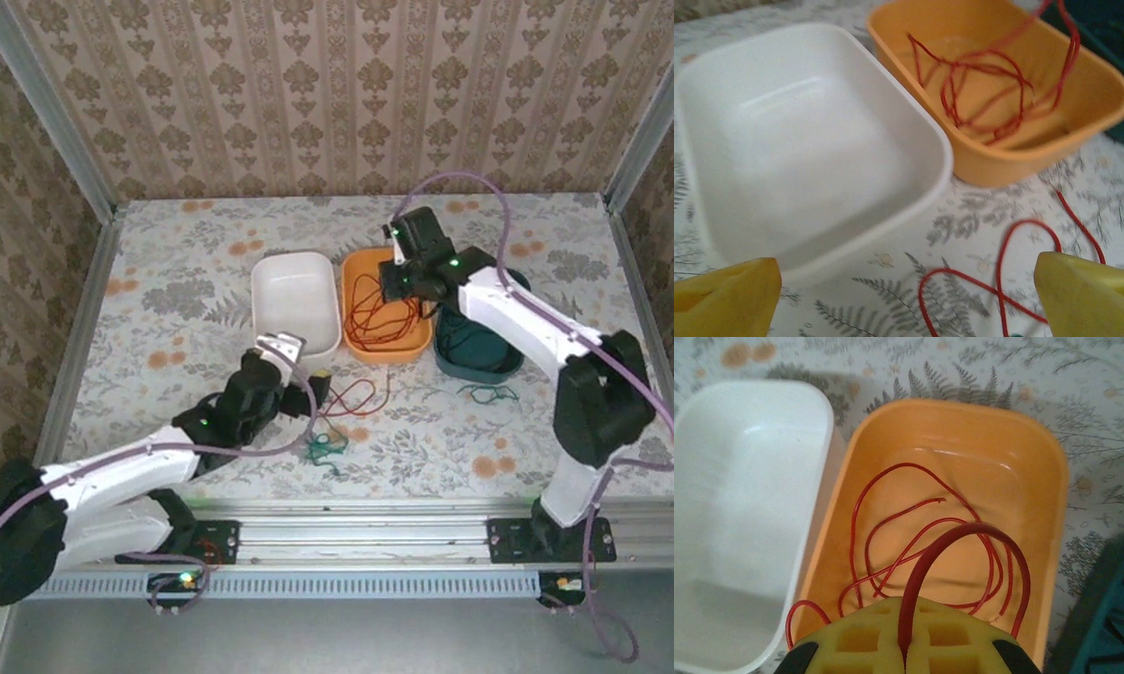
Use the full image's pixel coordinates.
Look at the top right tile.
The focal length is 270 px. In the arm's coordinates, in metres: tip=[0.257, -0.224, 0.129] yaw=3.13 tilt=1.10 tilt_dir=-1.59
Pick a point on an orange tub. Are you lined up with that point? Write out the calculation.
Orange tub: pixel (1004, 165)
Going straight down, the gripper lands at: (905, 319)
Offset right in the image ≈ 0.069 m
Offset up in the image ≈ 0.087 m
Image right, in the arm's axes = (cos(yaw), sin(yaw)) = (cos(3.13), sin(3.13)) = (-1.000, 0.012)
Image up, in the arm's axes = (-sin(yaw), cos(yaw)) = (-0.012, -1.000)
Move = offset right * image right + offset up * image up = 0.069 * (-1.000, 0.012) + 0.087 * (-0.012, -1.000) = (-0.070, -0.086) m
Goal = tip + move = (0.257, -0.224) + (-0.070, -0.086) = (0.187, -0.310) m
Length of the move = sqrt((-0.070)^2 + (-0.086)^2) = 0.111 m
Lined up (within 0.02 m)? 0.111 >= 0.02, so no
